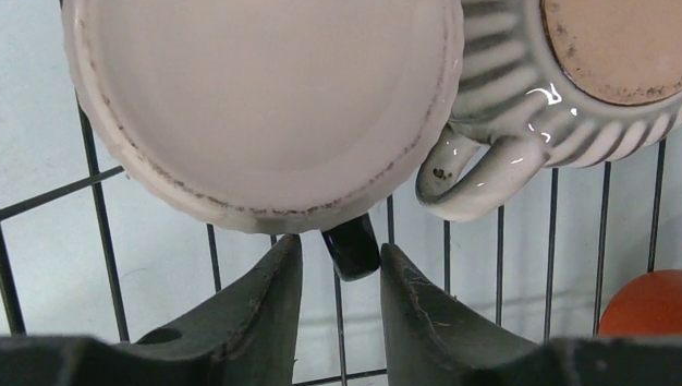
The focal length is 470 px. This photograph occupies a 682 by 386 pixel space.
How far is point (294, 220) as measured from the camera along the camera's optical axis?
114 mm

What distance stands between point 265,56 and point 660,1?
4.10 inches

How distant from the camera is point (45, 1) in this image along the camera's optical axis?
19.7 centimetres

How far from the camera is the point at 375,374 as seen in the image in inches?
9.71

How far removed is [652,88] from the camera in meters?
0.131

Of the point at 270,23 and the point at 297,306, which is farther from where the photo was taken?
the point at 297,306

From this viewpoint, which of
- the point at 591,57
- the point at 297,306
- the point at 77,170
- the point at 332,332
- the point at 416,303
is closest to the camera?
the point at 416,303

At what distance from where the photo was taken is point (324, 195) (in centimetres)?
11.4

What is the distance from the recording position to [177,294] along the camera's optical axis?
0.749ft

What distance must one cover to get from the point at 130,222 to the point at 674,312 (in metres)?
0.251

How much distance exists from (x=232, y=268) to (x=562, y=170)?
0.572 ft

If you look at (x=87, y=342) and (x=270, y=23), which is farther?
(x=270, y=23)

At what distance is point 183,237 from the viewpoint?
223 millimetres

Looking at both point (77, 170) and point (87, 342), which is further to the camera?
point (77, 170)

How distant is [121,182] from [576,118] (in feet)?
0.616

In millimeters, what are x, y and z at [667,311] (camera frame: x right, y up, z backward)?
(147, -53, -208)

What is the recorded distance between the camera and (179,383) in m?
0.045

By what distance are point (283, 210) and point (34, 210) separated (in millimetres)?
162

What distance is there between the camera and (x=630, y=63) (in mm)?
126

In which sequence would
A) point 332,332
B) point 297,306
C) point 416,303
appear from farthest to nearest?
point 332,332
point 297,306
point 416,303

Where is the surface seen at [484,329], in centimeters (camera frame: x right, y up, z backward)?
(2.5, -2.4, -8.0)

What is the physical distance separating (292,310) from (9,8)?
7.04 inches

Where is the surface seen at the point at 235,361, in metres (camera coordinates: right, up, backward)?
(-0.015, -0.024, -0.065)
